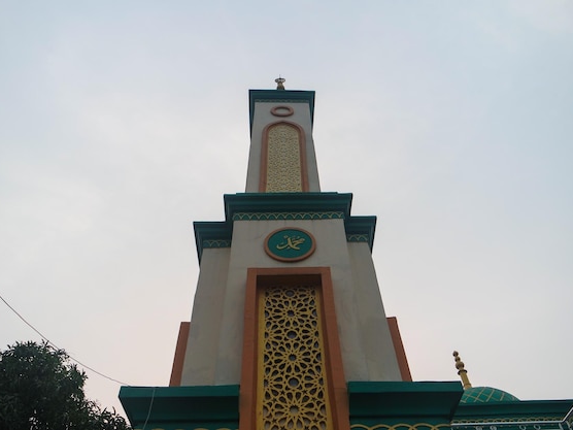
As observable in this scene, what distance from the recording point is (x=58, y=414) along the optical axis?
22.4ft

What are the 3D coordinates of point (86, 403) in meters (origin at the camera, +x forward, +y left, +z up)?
(7.34, 2.99, -2.81)

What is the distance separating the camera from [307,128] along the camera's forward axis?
9047 millimetres

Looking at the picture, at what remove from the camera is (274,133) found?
894cm

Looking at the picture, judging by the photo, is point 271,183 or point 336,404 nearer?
point 336,404

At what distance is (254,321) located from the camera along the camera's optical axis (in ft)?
17.1

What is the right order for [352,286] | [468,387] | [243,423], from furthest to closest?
[468,387] > [352,286] > [243,423]

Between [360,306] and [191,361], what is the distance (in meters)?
2.06

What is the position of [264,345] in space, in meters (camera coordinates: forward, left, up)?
(5.13, 0.23, -1.36)

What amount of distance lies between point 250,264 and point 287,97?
4836 mm

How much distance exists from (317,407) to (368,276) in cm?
212

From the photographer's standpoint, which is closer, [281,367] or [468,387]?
[281,367]

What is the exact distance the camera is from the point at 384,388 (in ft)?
14.9

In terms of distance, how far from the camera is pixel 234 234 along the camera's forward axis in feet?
21.0

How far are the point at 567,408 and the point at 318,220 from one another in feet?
17.5

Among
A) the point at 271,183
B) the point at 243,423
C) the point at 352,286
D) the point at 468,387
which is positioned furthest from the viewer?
the point at 468,387

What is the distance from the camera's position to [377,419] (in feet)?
14.9

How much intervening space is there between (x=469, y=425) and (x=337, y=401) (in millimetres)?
1385

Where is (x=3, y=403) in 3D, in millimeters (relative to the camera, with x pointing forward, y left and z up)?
(6238, 3598, -2399)

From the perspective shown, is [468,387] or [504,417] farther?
[468,387]

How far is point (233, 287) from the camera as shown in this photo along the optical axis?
18.8 ft

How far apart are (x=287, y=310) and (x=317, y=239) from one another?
113cm

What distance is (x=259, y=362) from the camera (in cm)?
496
